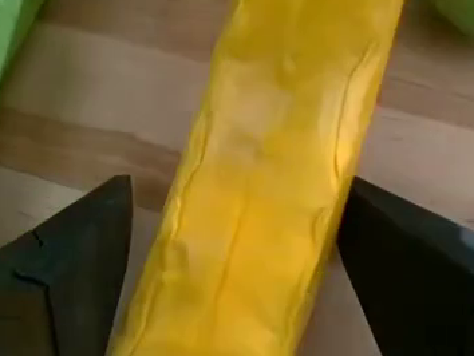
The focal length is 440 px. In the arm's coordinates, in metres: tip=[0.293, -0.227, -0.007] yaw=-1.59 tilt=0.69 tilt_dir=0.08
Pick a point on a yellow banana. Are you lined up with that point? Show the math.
Yellow banana: pixel (297, 105)
Where the gripper would land if it went straight down: (239, 190)
Gap right in the picture ≈ 0.011 m
Gap up in the picture ≈ 0.011 m
Picture right, in the arm's axes = (cos(yaw), sin(yaw)) = (cos(-1.59), sin(-1.59)) = (-0.019, -1.000)
Picture up, in the arm's axes = (-sin(yaw), cos(yaw)) = (1.000, -0.019)
Move = gap right × picture right + gap up × picture up = 0.011 × (-0.019, -1.000) + 0.011 × (1.000, -0.019) = (0.011, -0.011) m
Goal = tip + move = (0.293, -0.227) + (0.011, -0.011) = (0.304, -0.238) m
Distance to move = √(0.011² + (-0.011)²) = 0.016 m
Lined up (within 0.02 m)? 0.016 < 0.02, so yes
